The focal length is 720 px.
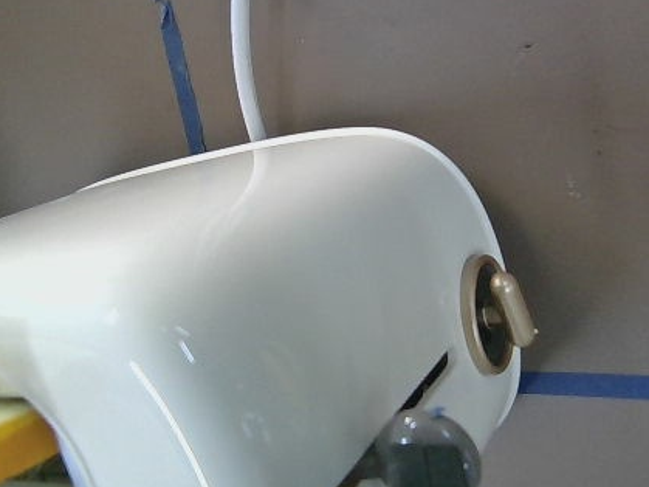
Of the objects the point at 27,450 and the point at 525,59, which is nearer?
the point at 27,450

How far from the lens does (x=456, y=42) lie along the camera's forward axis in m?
0.253

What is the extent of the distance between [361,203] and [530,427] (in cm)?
14.0

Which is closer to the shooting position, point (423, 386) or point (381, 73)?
point (423, 386)

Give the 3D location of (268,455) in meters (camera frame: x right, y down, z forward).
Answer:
(-0.011, 0.043, 0.148)

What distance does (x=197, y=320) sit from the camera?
0.152 m

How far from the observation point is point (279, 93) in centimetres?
29.5

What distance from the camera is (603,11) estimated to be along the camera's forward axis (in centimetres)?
22.6

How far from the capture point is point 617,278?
25.1cm

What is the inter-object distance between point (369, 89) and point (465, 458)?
15.5 centimetres

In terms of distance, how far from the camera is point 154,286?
155 millimetres

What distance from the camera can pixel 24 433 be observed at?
169mm

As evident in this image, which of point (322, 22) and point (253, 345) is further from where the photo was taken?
point (322, 22)

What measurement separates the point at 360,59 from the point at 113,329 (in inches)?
6.38

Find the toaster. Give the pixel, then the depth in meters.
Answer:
(260, 307), 0.161 meters

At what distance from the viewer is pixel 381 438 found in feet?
0.557

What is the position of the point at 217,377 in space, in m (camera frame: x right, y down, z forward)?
(-0.022, 0.027, 0.148)

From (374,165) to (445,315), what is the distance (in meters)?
0.053
